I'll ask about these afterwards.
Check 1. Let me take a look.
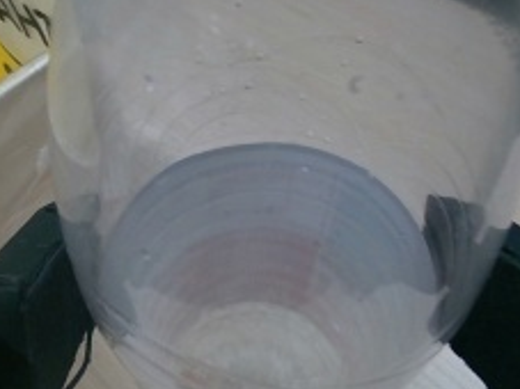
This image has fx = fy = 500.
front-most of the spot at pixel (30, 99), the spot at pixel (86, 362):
The spot at pixel (30, 99).
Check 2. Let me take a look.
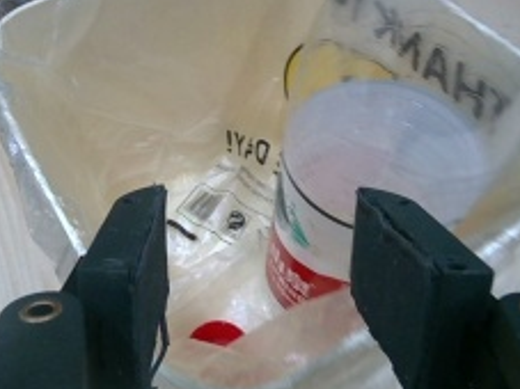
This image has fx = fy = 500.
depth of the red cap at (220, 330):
9.6 inches.
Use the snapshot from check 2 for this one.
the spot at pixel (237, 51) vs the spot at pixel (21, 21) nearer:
The spot at pixel (21, 21).
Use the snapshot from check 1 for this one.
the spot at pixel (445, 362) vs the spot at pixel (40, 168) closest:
The spot at pixel (40, 168).
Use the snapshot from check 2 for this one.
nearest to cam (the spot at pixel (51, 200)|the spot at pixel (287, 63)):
The spot at pixel (51, 200).
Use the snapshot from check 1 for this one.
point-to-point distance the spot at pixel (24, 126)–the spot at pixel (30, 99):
0.3 inches.
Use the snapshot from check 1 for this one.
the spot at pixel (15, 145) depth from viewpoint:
5.2 inches.
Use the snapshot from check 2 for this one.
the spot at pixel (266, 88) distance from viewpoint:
10.9 inches.
